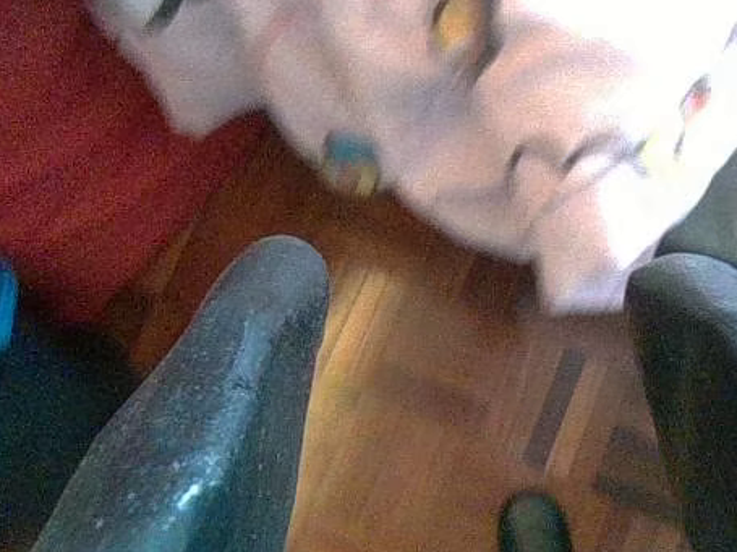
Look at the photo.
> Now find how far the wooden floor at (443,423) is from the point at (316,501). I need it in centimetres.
14.8cm
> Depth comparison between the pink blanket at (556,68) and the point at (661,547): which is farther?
The point at (661,547)
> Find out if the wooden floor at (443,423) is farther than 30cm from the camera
Yes
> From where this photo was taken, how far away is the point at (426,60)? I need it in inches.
12.1in
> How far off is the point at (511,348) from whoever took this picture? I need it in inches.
26.1in
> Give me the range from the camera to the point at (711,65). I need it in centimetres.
23.3cm
